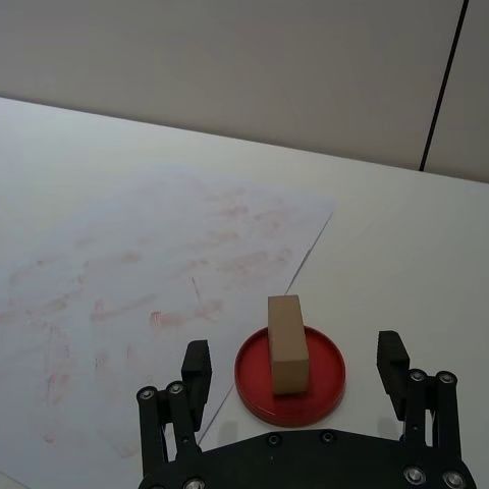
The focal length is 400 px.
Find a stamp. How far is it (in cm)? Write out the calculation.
Pixel: (287, 341)
Edges: (284, 296), (292, 393)
Size in the image = sqrt((292 - 284)^2 + (393 - 296)^2) = 97 px
Actual size ≈ 5.3 cm
Distance from the camera = focal length * actual size / size in the image = 400 * 5.3 / 97 = 21.9 cm
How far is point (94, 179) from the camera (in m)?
0.400
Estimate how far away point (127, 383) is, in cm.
22.9
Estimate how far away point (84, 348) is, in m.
0.246
